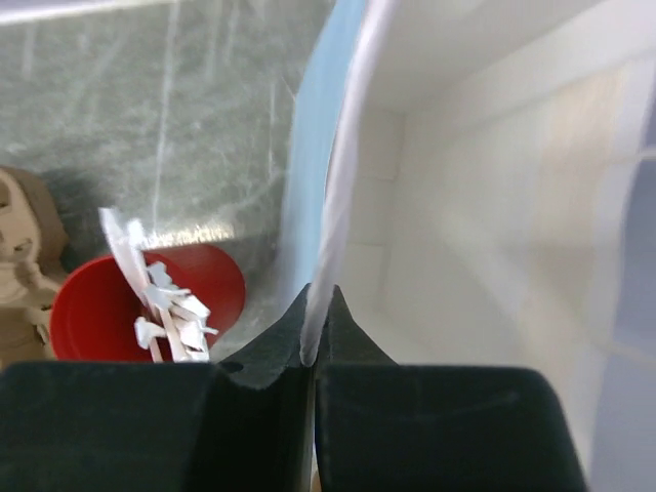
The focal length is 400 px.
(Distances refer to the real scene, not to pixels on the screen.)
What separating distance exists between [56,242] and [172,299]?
234 millimetres

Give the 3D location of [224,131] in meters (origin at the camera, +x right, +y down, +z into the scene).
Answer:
(-0.116, -0.118, 0.423)

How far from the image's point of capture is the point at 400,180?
382 millimetres

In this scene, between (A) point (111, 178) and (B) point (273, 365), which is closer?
(B) point (273, 365)

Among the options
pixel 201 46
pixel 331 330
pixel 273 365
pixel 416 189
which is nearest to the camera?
pixel 273 365

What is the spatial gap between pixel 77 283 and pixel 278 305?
7.73 inches

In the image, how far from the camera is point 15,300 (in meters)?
0.36

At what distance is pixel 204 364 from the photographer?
0.116ft

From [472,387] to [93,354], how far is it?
34.0 centimetres

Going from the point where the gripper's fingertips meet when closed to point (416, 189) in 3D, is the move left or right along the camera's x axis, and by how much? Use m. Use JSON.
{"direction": "right", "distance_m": 0.078}

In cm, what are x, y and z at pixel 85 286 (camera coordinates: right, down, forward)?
(-18.3, 3.1, 29.2)

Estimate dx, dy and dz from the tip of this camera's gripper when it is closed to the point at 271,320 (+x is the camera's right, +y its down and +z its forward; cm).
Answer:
(-6.4, 6.4, 28.4)

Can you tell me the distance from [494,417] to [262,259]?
40.9 centimetres

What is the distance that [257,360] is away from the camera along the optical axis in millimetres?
79

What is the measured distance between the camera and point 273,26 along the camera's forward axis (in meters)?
0.42

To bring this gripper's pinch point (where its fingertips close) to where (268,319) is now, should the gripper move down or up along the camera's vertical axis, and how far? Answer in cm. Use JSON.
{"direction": "down", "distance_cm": 6.2}

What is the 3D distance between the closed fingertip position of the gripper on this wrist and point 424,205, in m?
0.23

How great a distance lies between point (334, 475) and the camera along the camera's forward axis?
0.03 m

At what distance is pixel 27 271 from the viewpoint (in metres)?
0.36

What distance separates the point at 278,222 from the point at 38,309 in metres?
0.25

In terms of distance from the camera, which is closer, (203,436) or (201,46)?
(203,436)

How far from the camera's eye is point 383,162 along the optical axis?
38.6 centimetres

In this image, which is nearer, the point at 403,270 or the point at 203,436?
the point at 203,436

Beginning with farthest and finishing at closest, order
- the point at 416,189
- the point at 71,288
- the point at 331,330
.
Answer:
the point at 416,189
the point at 71,288
the point at 331,330

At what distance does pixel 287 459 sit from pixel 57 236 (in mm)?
399

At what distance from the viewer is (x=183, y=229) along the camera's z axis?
16.82 inches

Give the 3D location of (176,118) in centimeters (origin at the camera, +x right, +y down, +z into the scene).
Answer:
(-16.7, -13.2, 42.1)
